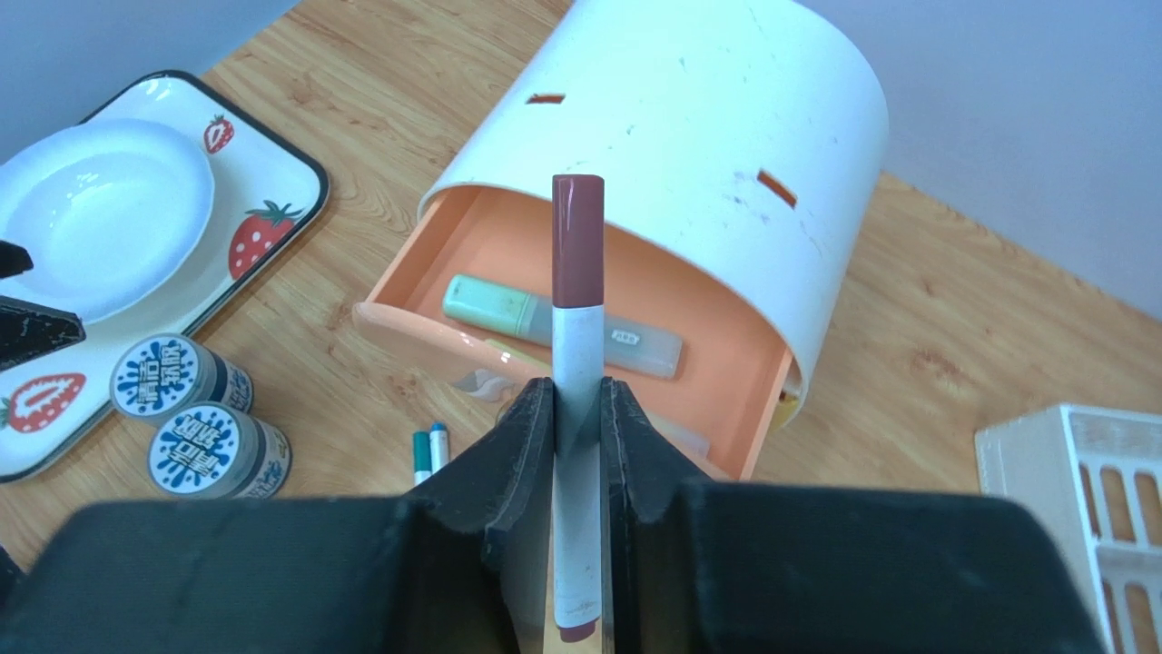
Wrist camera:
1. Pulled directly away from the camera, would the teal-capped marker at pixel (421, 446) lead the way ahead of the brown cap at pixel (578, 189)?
yes
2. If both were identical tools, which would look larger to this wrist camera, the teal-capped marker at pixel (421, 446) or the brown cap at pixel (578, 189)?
the brown cap
